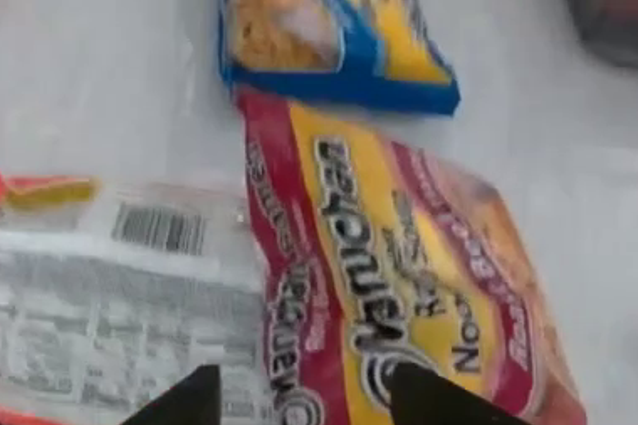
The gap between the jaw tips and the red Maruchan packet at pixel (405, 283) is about 2.2 inches.
